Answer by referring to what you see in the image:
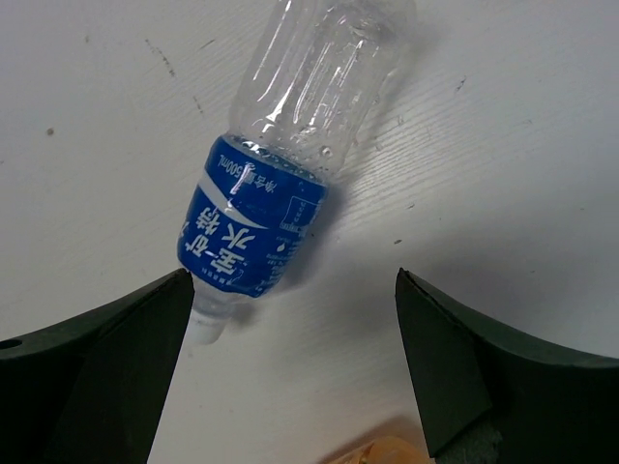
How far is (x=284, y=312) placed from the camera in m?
0.245

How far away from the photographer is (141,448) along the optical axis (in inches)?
4.18

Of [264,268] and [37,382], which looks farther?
[264,268]

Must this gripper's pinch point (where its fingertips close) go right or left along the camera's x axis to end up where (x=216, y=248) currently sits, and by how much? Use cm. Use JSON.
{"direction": "left", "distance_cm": 3.9}

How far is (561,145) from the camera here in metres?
0.193

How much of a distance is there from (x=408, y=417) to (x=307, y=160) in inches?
6.49

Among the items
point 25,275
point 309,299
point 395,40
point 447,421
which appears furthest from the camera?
point 25,275

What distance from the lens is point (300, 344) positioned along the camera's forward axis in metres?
0.244

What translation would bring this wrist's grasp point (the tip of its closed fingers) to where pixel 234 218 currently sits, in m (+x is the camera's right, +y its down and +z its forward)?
(-0.029, -0.025, 0.029)

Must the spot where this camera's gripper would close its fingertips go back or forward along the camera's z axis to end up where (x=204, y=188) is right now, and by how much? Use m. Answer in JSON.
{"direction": "forward", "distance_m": 0.036}

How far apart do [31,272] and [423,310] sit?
32.0cm

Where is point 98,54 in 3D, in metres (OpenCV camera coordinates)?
(-0.149, -0.129, 0.264)

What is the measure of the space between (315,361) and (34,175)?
257 mm

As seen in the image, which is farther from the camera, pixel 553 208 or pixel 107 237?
pixel 107 237

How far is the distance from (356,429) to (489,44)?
0.237 m

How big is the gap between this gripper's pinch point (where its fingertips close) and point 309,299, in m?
0.093

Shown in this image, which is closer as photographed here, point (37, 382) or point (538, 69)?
point (37, 382)

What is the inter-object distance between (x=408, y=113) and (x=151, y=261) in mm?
198

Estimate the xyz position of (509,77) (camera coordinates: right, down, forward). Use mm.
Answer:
(104, -84, 196)

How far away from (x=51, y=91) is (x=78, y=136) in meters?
0.041

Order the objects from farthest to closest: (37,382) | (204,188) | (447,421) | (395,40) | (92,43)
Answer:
(92,43) > (395,40) > (204,188) > (447,421) > (37,382)

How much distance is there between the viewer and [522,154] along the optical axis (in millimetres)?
198

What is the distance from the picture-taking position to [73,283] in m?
0.292

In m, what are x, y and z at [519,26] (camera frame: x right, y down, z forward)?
(0.108, -0.108, 0.192)

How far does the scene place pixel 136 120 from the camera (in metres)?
0.261

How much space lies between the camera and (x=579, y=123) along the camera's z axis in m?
0.189

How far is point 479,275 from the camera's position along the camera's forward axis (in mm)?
210
